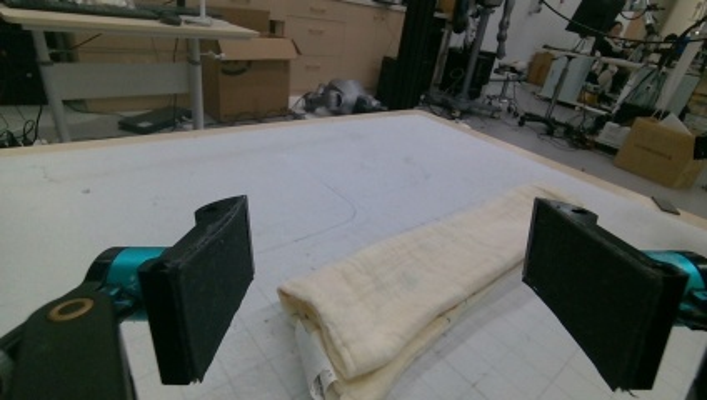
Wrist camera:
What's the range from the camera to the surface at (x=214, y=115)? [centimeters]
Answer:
~237.5 centimeters.
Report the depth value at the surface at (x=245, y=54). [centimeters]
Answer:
~220.2 centimeters.
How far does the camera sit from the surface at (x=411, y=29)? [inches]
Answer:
~63.9 inches.
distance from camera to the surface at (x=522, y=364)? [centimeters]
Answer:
~20.0 centimeters.
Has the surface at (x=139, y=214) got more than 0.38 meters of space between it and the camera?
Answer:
No.
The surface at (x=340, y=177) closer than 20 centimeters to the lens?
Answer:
No.
